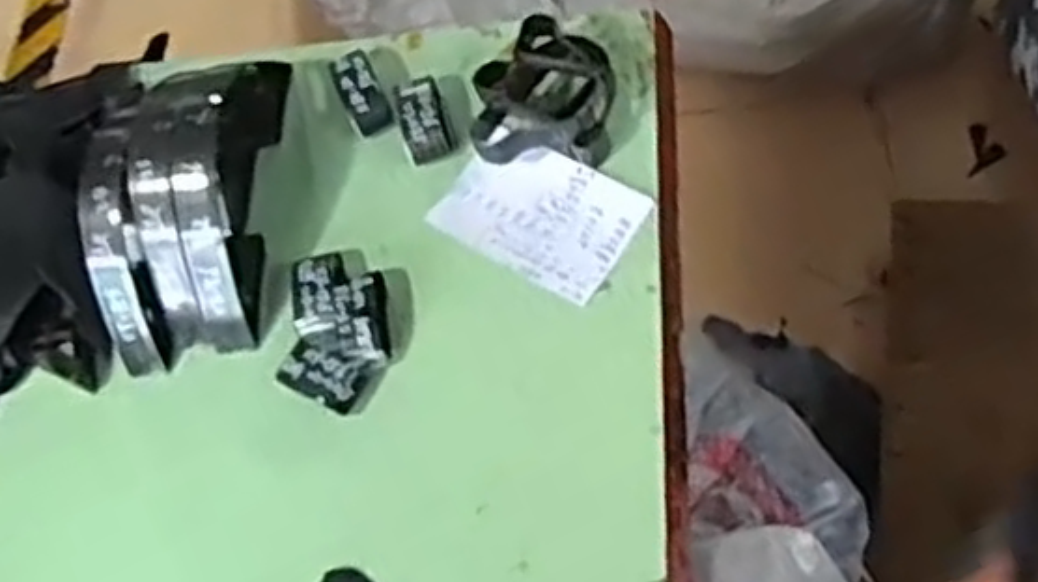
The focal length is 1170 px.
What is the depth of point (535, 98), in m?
0.906
